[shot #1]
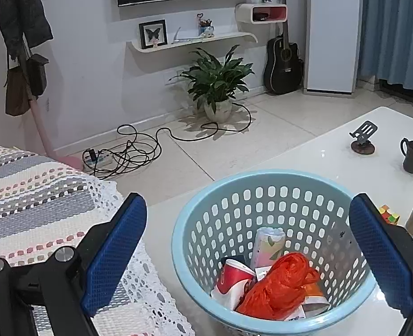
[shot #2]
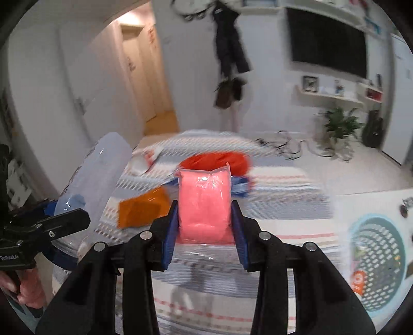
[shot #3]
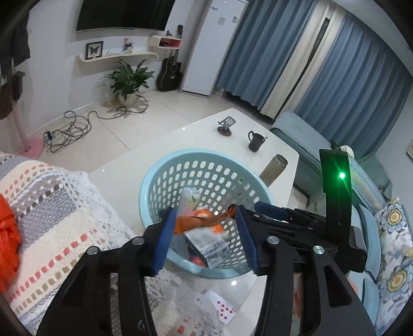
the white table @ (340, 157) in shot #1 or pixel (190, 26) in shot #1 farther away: pixel (190, 26) in shot #1
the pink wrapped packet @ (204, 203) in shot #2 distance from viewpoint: 0.10 m
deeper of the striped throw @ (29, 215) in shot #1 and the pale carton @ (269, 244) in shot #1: the pale carton
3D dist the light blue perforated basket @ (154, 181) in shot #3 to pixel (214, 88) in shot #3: 2.61 m
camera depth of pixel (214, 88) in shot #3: 2.47 m
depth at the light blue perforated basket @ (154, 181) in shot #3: 0.29 m
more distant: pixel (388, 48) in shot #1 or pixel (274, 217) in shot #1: pixel (388, 48) in shot #1
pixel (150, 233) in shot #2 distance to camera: 0.08 m
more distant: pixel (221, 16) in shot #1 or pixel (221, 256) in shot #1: pixel (221, 16) in shot #1
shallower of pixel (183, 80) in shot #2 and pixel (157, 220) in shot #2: pixel (157, 220) in shot #2
